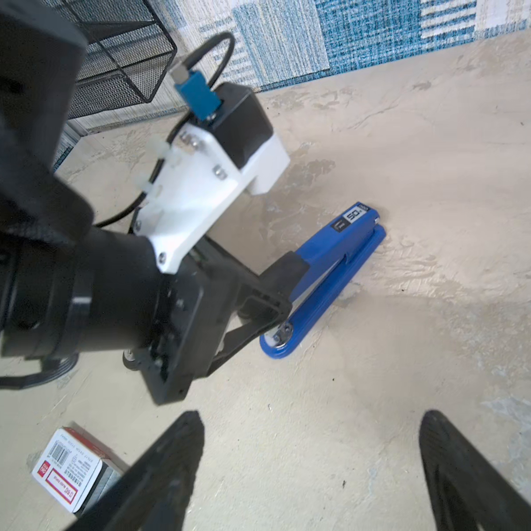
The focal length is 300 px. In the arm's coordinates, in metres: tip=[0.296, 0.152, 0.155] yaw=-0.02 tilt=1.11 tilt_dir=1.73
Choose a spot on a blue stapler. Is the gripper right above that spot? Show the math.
Blue stapler: at (344, 250)
Going straight down, the gripper lands at: (375, 460)
Offset right in the image ≈ -0.003 m
Offset up in the image ≈ 0.140 m
Image right, in the arm's axes = (cos(yaw), sin(yaw)) = (cos(-0.02), sin(-0.02)) = (1.000, -0.020)
Image up, in the arm's axes = (-sin(yaw), cos(yaw)) = (0.020, 1.000)
Move = offset right × image right + offset up × image up = -0.003 × (1.000, -0.020) + 0.140 × (0.020, 1.000) = (0.000, 0.140) m
Target = tip + move = (0.296, 0.152) + (0.000, 0.140) = (0.296, 0.292) m
Distance to move = √(0.000² + 0.140²) = 0.140 m
Lined up (within 0.02 m)? 0.140 ≥ 0.02, so no
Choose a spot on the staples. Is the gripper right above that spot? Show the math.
Staples: at (72, 473)
Going straight down, the gripper lands at: (375, 460)
Offset right in the image ≈ -0.265 m
Offset up in the image ≈ -0.004 m
Image right, in the arm's axes = (cos(yaw), sin(yaw)) = (cos(-0.02), sin(-0.02)) = (1.000, -0.020)
Image up, in the arm's axes = (-sin(yaw), cos(yaw)) = (0.020, 1.000)
Move = offset right × image right + offset up × image up = -0.265 × (1.000, -0.020) + (-0.004) × (0.020, 1.000) = (-0.265, 0.001) m
Target = tip + move = (0.296, 0.152) + (-0.265, 0.001) = (0.031, 0.153) m
Distance to move = √((-0.265)² + 0.001²) = 0.265 m
Lined up (within 0.02 m)? 0.265 ≥ 0.02, so no
